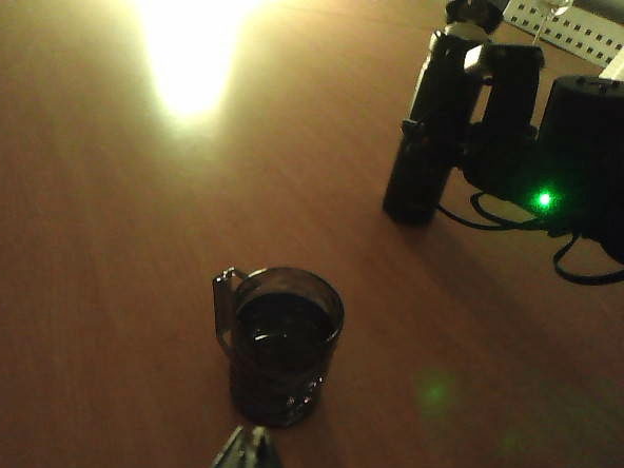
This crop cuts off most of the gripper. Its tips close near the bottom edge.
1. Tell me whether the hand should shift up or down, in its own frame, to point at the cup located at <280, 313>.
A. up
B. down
B.
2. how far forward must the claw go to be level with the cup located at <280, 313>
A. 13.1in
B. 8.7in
B.
